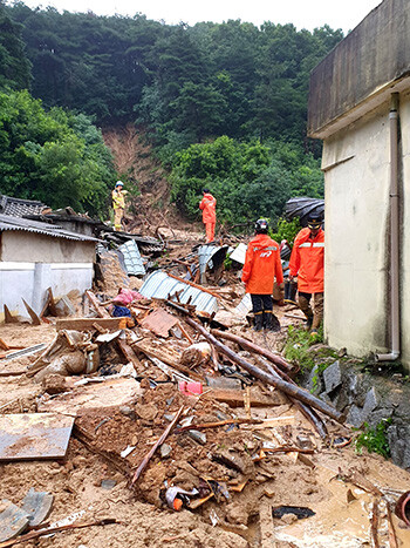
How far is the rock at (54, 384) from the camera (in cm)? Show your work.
Edge pixels: (42, 385), (66, 385)
Real size ≈ 30.7 cm
Size in the image = 66 - 42 = 24 px
Focal length ≈ 380 px
Depth = focal length * real size / size in the image = 380 * 30.7 / 24 = 486.1 cm
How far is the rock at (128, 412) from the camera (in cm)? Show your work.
Edge pixels: (120, 412), (136, 412)
Real size ≈ 15.9 cm
Size in the image = 136 - 120 = 16 px
Depth = focal length * real size / size in the image = 380 * 15.9 / 16 = 377.6 cm
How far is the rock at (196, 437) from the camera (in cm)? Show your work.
Edge pixels: (188, 433), (206, 439)
Real size ≈ 17.4 cm
Size in the image = sqrt((206 - 188)^2 + (439 - 433)^2) = 19 px
Depth = focal length * real size / size in the image = 380 * 17.4 / 19 = 348.0 cm
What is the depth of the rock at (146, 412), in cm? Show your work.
Edge pixels: (135, 412), (158, 412)
Real size ≈ 23.6 cm
Size in the image = 158 - 135 = 23 px
Depth = focal length * real size / size in the image = 380 * 23.6 / 23 = 389.9 cm
